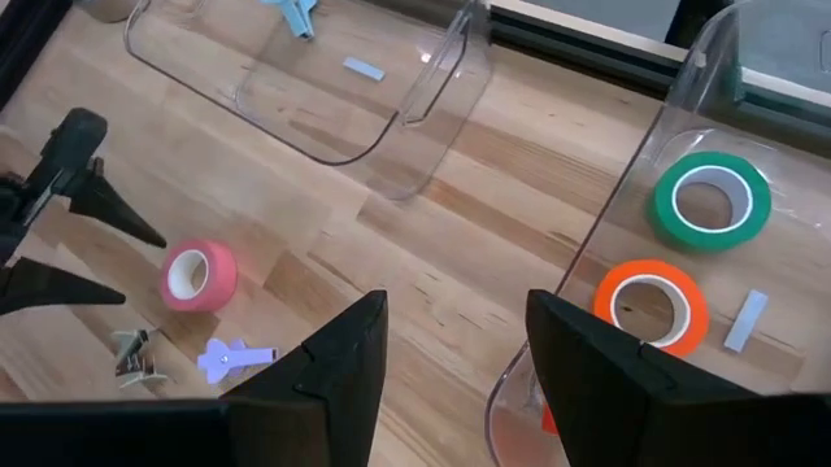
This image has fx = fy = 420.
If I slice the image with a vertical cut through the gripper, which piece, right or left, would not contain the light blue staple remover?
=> Right.
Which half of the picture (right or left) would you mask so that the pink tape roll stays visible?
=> Right.
